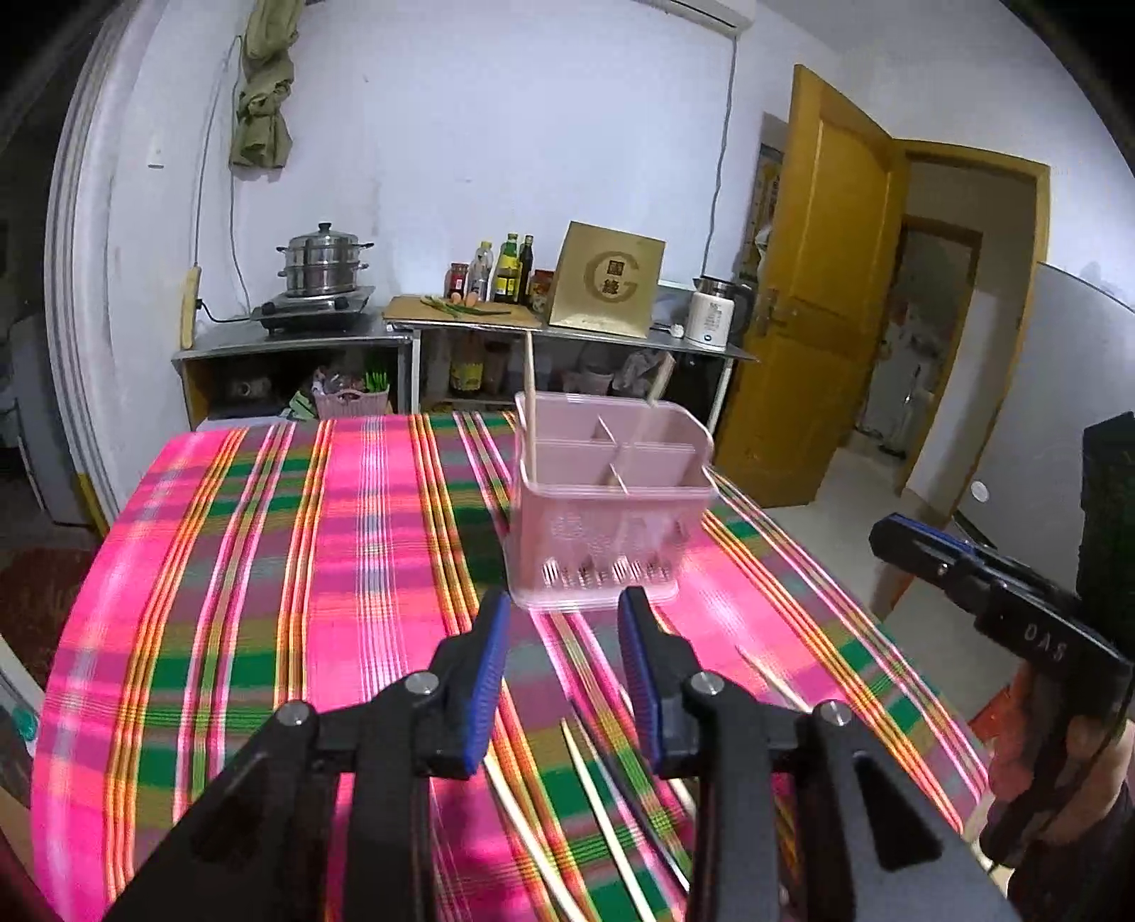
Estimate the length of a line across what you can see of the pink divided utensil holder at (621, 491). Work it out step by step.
Physical size ~ 17.3 cm
Opposite edges: (604, 606), (620, 398)
Apparent size = sqrt((620 - 604)**2 + (606 - 398)**2) = 209 px
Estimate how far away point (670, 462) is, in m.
0.343
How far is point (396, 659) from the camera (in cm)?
26.8
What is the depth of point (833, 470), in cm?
253.7
